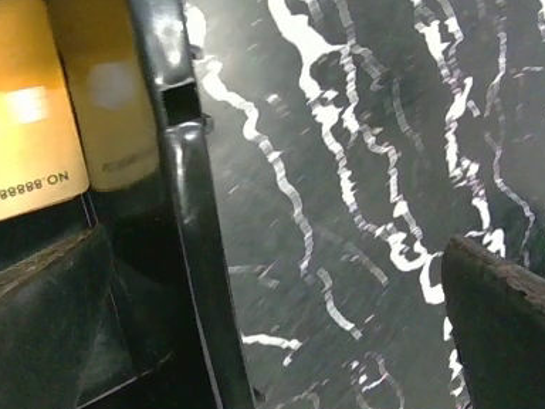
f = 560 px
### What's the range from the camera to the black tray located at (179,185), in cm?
11.1 cm

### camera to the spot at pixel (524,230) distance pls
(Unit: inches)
13.3 in

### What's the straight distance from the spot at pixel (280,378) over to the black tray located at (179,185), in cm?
16.9 cm

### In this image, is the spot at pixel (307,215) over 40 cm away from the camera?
no

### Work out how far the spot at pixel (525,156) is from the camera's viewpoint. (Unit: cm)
31.4 cm

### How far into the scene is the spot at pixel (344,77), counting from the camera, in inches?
8.7 in

